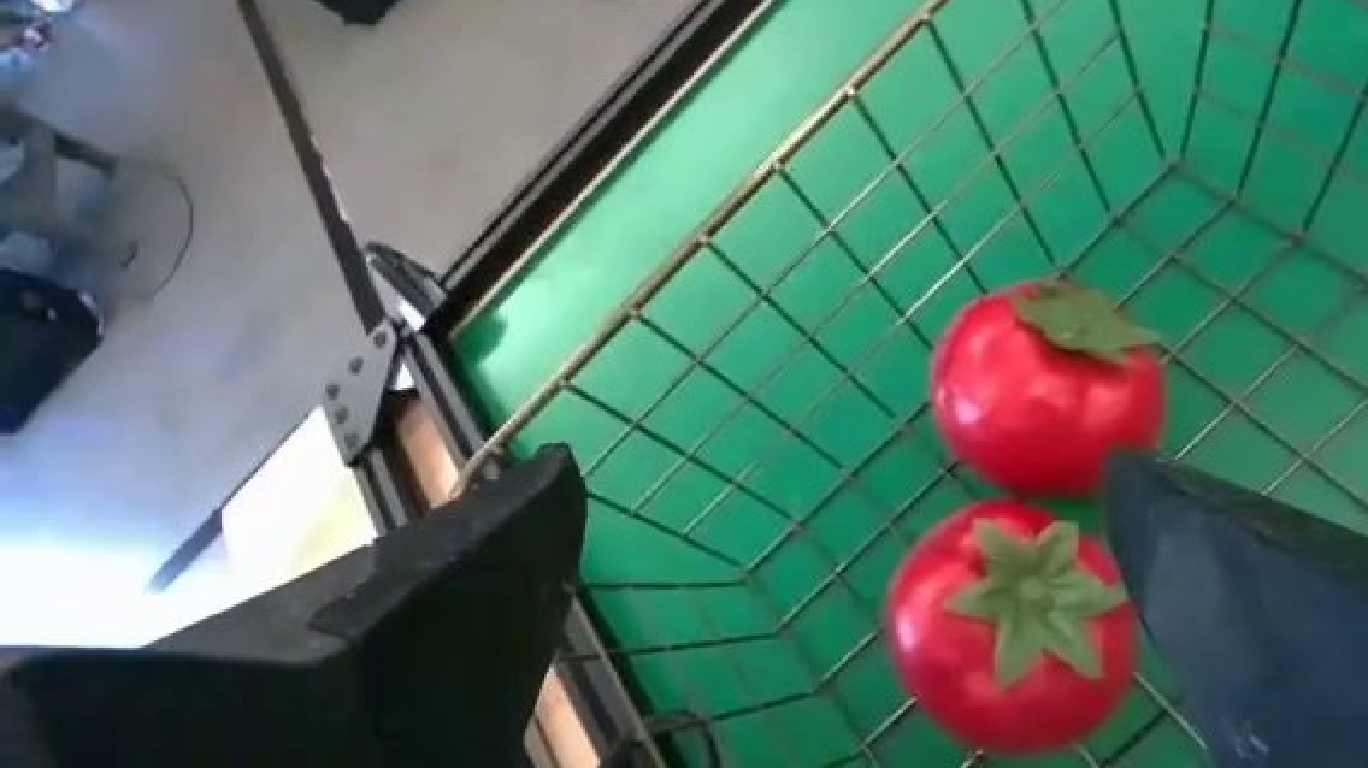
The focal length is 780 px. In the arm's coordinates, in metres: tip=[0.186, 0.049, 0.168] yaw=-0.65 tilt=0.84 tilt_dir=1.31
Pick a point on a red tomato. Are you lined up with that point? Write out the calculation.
Red tomato: pixel (1036, 716)
Going straight down, the gripper lands at: (989, 572)
Gap right in the picture ~ 0.007 m
Gap up in the picture ~ -0.036 m
Picture right, in the arm's axes = (cos(yaw), sin(yaw)) = (cos(-0.65), sin(-0.65)) = (0.796, -0.605)
Picture up, in the arm's axes = (-sin(yaw), cos(yaw)) = (0.605, 0.796)
Move = gap right * picture right + gap up * picture up = 0.007 * (0.796, -0.605) + (-0.036) * (0.605, 0.796) = (-0.016, -0.033) m
New position = tip + move = (0.186, 0.049) + (-0.016, -0.033) = (0.170, 0.016) m
Length of the move = sqrt((-0.016)**2 + (-0.033)**2) = 0.037 m
Lined up (within 0.02 m)? 0.037 >= 0.02, so no
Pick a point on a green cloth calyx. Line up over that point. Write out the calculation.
Green cloth calyx: pixel (1036, 598)
Going straight down, the gripper lands at: (989, 572)
Gap right in the picture ~ 0.012 m
Gap up in the picture ~ -0.007 m
Picture right, in the arm's axes = (cos(yaw), sin(yaw)) = (cos(-0.65), sin(-0.65)) = (0.796, -0.605)
Picture up, in the arm's axes = (-sin(yaw), cos(yaw)) = (0.605, 0.796)
Move = gap right * picture right + gap up * picture up = 0.012 * (0.796, -0.605) + (-0.007) * (0.605, 0.796) = (0.005, -0.013) m
New position = tip + move = (0.186, 0.049) + (0.005, -0.013) = (0.191, 0.036) m
Length of the move = sqrt(0.005**2 + (-0.013)**2) = 0.014 m
Lined up before the move (within 0.02 m)? 0.014 < 0.02, so yes
